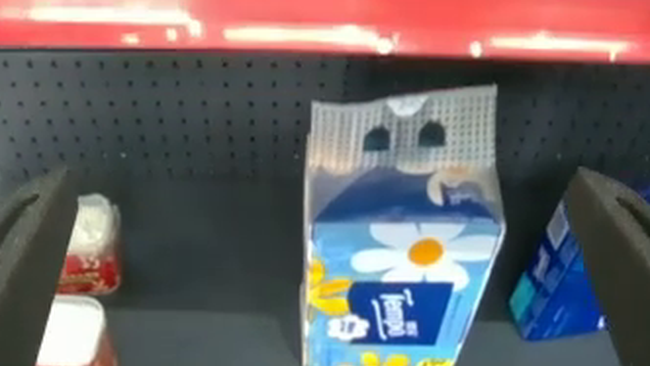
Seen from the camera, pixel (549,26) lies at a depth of 26.0 cm.
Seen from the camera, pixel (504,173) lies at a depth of 75.8 cm.
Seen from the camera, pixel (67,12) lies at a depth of 24.8 cm.
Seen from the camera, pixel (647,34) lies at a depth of 26.2 cm.
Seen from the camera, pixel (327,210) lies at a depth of 44.7 cm.
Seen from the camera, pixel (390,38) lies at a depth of 25.6 cm.
